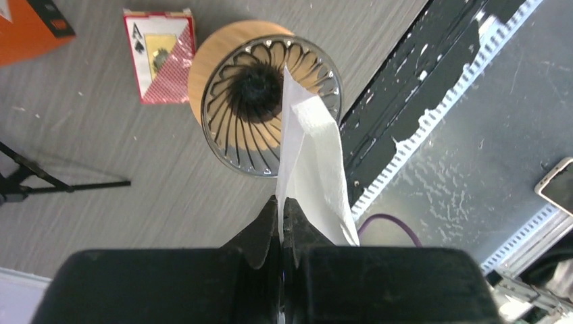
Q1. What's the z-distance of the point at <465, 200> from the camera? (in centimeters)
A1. I'd estimate 51.2cm.

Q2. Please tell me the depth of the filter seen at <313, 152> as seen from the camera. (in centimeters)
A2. Its depth is about 13.8cm.

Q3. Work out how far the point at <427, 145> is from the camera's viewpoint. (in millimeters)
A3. It's roughly 442mm from the lens.

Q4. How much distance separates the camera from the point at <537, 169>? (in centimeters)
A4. The point at <537, 169> sits about 50.9cm away.

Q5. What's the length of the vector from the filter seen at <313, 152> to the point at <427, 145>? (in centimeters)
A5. Best guess: 36.5cm.

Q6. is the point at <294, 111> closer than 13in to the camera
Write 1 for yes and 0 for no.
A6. 1

